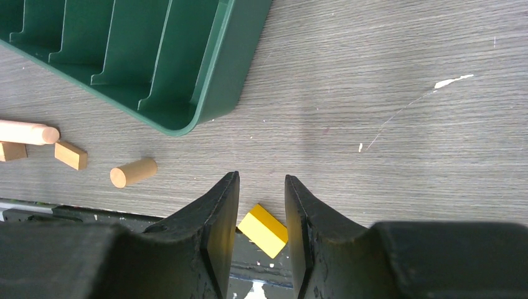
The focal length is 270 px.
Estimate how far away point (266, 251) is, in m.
0.284
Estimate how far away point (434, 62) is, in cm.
21.8
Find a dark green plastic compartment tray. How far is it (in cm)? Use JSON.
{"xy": [165, 32], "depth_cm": 23.4}
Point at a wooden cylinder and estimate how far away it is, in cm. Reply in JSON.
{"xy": [129, 174], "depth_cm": 30.7}
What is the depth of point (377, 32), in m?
0.228
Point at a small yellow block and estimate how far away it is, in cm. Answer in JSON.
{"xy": [263, 228], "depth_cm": 28.1}
